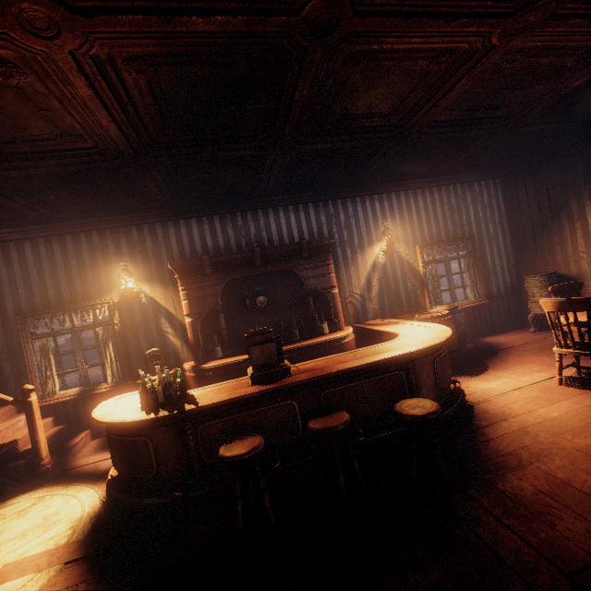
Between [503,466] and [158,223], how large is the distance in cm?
624

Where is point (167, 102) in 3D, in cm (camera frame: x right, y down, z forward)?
(-122, -184, 281)

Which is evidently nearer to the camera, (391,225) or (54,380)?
(54,380)

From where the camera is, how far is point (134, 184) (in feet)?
14.3

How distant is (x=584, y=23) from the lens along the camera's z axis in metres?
2.83

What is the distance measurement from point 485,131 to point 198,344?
6.15m

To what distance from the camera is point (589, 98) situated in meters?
4.41

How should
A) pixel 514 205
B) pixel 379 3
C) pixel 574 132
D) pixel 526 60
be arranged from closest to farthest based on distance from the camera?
pixel 379 3 < pixel 526 60 < pixel 574 132 < pixel 514 205

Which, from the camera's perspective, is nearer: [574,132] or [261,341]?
[261,341]

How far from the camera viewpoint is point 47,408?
17.2 ft

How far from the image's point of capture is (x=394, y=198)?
680 centimetres

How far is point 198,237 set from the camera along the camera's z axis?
19.3ft

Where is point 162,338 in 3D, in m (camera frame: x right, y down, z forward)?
(-2.58, 0.83, 5.70)

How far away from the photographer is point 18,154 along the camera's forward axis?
3.17 m

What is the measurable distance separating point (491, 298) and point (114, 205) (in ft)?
27.5

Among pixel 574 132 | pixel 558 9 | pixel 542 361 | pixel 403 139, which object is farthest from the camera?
pixel 574 132

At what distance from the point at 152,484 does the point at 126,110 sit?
3.79 metres

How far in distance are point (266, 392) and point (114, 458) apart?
6.15 ft

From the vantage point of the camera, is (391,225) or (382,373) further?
(391,225)

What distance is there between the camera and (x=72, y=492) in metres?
3.66

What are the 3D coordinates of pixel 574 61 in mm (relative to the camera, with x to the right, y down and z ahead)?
(3222, -2700, 3408)

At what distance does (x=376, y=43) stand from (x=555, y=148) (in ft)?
19.3

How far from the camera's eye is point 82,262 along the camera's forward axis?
545 cm
